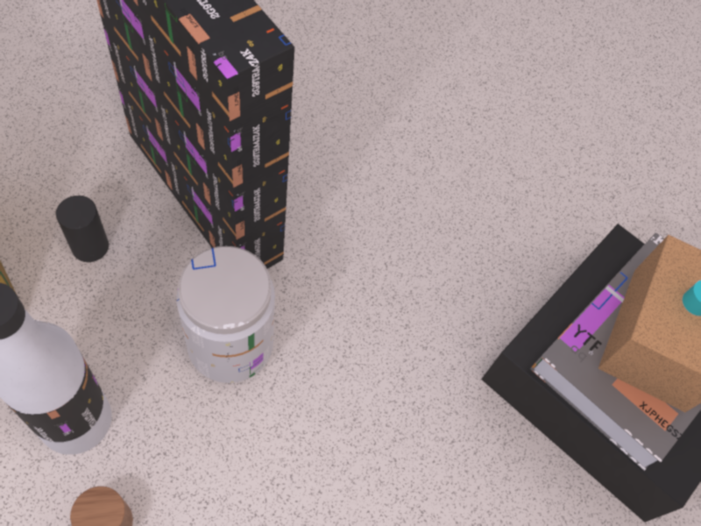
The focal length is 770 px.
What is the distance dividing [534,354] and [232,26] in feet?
1.177

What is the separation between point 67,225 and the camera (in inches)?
26.11

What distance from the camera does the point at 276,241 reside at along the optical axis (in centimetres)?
69.7

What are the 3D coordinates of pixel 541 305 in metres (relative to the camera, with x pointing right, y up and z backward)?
(0.185, -0.041, -0.746)

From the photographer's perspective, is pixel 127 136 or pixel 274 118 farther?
pixel 127 136

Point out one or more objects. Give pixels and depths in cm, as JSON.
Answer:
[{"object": "bottle", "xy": [49, 380], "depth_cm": 50.9}, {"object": "box", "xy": [209, 110], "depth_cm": 52.9}, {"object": "jar", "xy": [227, 313], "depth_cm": 57.7}, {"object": "cylinder", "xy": [82, 228], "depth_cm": 66.6}]

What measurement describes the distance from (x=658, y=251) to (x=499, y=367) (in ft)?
0.533

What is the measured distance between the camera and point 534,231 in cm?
78.5

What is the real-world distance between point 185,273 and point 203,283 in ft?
0.054

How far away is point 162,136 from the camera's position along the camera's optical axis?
676 millimetres

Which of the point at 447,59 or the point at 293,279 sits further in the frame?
the point at 447,59

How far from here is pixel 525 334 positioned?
2.139 feet

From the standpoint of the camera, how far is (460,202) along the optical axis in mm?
793

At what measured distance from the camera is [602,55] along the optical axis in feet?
2.990

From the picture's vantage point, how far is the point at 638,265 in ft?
2.172

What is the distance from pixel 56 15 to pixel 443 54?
0.437 m

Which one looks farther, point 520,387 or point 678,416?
point 520,387

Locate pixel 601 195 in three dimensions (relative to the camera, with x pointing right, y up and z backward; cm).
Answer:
(26.6, 7.1, -81.5)
